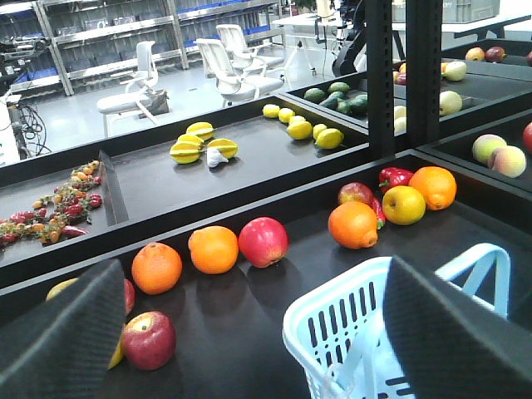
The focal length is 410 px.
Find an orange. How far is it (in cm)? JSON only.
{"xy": [158, 265], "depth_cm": 74.0}
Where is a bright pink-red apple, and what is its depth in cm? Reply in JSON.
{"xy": [263, 238], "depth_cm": 75.4}
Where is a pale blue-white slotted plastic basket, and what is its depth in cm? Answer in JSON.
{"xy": [335, 336], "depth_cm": 52.2}
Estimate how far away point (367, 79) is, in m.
0.959
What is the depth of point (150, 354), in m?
0.588
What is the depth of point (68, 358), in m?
0.086
